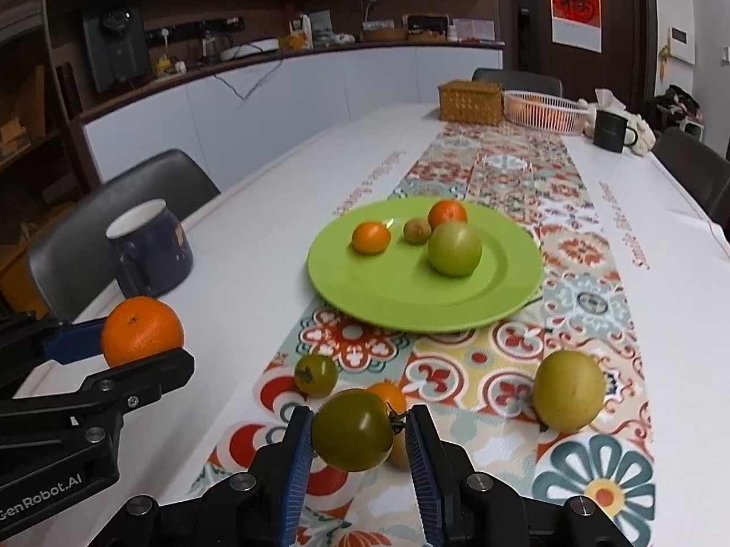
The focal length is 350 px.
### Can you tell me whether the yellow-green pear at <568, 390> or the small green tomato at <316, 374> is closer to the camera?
The yellow-green pear

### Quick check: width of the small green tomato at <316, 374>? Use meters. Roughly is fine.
Roughly 0.03 m

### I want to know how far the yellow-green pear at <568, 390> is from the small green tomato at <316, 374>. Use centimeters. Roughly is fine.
Roughly 15 cm

